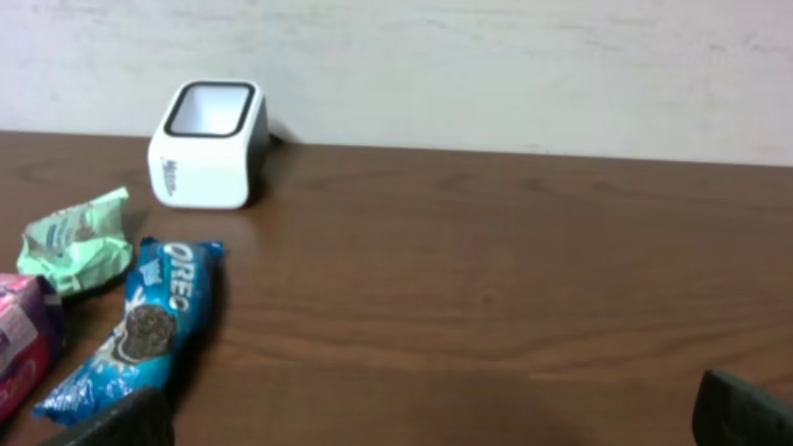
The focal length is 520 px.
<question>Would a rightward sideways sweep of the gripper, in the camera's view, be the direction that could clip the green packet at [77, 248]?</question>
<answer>no</answer>
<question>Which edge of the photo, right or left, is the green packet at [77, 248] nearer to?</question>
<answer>left</answer>
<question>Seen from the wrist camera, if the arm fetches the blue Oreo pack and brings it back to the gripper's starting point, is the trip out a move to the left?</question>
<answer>yes</answer>
